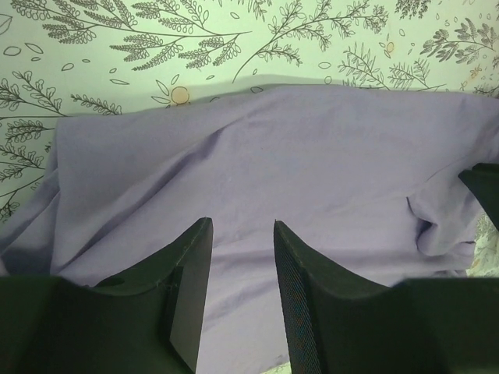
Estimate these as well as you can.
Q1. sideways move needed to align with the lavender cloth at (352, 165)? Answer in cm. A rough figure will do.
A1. right by 10

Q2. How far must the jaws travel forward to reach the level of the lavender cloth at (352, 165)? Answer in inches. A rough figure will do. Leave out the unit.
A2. 4

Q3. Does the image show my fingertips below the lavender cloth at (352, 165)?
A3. yes

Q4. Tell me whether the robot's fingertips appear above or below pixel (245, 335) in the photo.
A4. above

